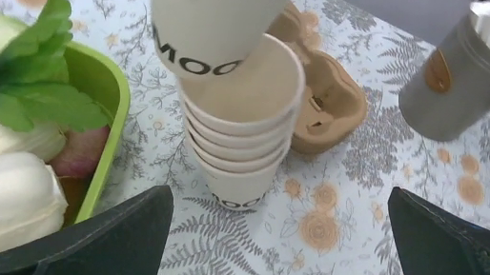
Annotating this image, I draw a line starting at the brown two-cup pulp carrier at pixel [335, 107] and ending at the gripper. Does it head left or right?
Left.
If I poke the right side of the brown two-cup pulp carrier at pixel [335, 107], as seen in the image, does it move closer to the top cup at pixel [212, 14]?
Yes.
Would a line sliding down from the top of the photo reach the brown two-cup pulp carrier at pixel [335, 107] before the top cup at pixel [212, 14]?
No.
